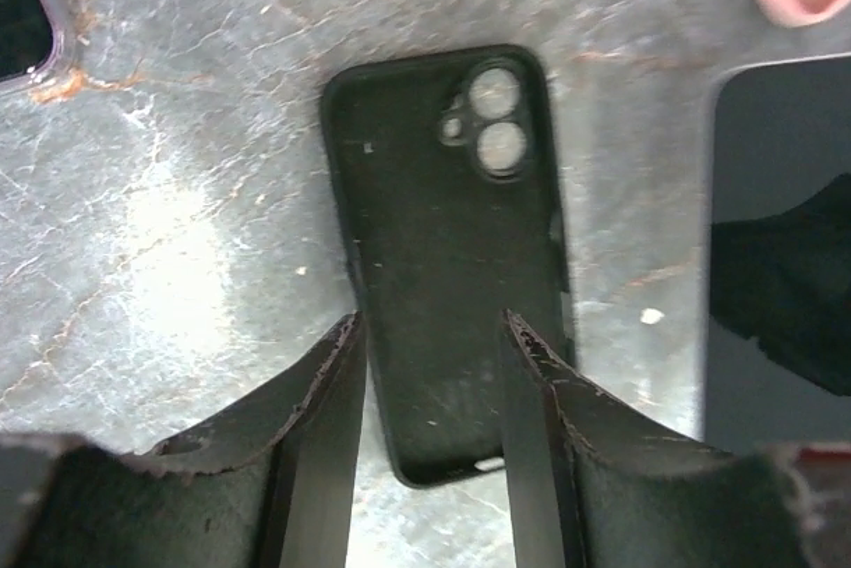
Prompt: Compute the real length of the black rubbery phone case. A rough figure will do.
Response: 15 cm

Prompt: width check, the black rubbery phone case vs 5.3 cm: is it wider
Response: yes

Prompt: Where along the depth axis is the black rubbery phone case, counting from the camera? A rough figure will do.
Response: 21 cm

